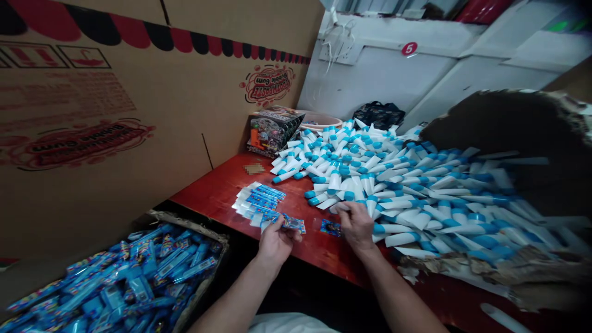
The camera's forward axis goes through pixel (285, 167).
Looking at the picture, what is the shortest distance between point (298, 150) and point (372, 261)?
0.49 metres

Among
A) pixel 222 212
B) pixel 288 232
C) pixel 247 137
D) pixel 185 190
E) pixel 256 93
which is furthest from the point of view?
pixel 247 137

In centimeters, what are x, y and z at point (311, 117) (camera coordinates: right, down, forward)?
(15.8, -40.6, 89.9)

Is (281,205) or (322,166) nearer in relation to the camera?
(281,205)

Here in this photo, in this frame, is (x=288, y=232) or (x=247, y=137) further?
(x=247, y=137)

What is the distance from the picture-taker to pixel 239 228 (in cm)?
37.0

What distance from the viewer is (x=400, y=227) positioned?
1.258 ft

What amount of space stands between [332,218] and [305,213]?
78 millimetres

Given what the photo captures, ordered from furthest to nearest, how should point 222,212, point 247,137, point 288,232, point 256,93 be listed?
1. point 247,137
2. point 256,93
3. point 222,212
4. point 288,232

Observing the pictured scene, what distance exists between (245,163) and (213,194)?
19.0 cm

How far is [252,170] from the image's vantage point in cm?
53.0

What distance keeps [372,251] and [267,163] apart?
0.45 m

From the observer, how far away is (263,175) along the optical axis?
524 mm

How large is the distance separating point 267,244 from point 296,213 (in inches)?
6.19

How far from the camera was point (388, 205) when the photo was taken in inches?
16.54

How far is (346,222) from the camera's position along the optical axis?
31.5 cm

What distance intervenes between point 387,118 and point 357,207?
2.180 ft

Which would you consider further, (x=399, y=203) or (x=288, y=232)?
(x=399, y=203)

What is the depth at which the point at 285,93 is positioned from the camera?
27.35 inches

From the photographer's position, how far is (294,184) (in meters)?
0.52

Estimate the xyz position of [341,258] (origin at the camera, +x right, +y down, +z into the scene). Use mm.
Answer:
(132, 284, 345)

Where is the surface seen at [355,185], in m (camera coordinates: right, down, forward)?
(0.233, 0.080, 0.486)

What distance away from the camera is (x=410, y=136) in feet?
2.08
